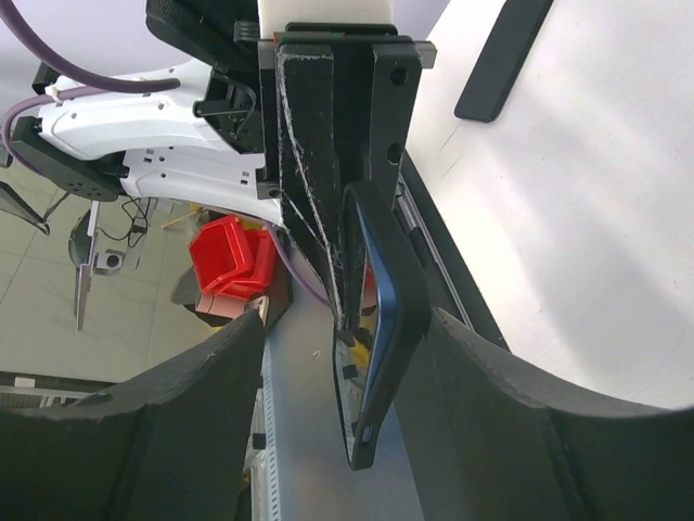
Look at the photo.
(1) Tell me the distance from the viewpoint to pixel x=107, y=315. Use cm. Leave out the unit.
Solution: 270.9
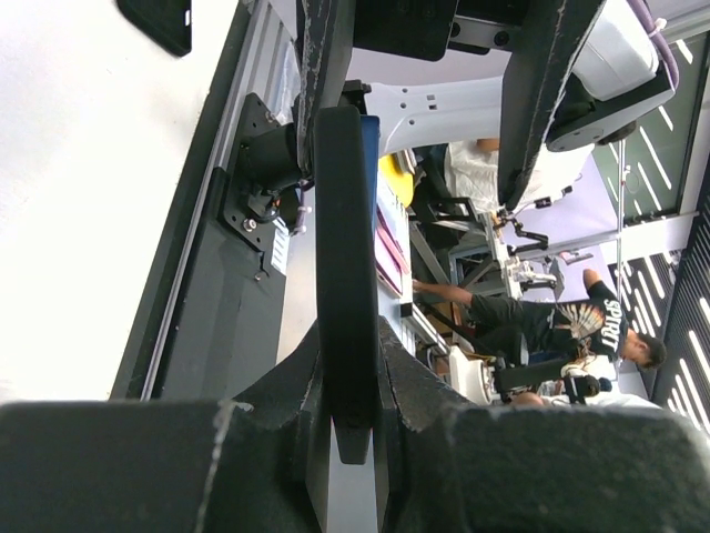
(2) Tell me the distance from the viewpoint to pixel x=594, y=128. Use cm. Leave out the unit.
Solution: 43.2
